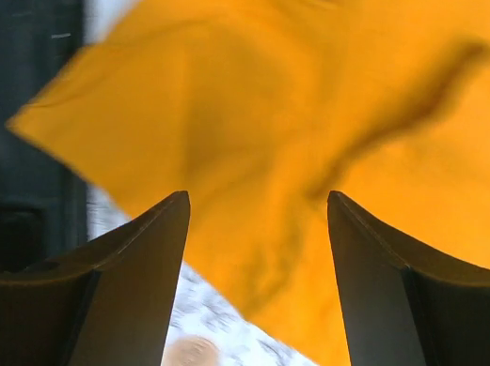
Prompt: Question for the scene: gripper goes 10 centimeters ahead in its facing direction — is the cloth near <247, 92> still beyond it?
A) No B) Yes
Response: A

